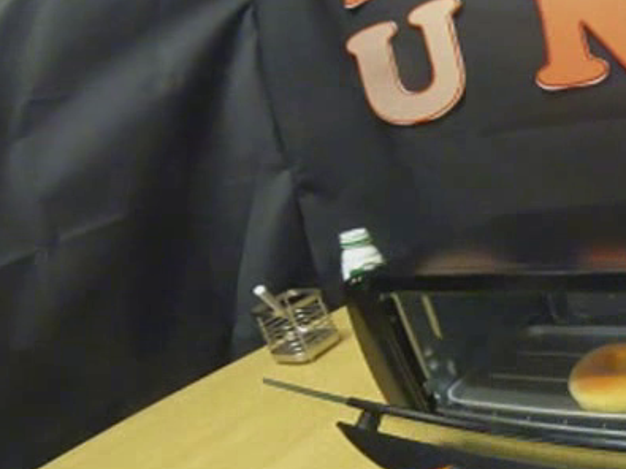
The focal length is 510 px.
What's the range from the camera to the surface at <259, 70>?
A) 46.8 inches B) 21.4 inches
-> A
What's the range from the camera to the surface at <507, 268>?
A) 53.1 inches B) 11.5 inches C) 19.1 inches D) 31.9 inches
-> B
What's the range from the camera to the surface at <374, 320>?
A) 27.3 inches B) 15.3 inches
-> B
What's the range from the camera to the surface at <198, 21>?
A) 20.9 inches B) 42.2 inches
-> B
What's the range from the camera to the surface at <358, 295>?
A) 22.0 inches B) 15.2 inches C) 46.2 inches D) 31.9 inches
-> B
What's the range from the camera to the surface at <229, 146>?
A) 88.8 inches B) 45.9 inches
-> B
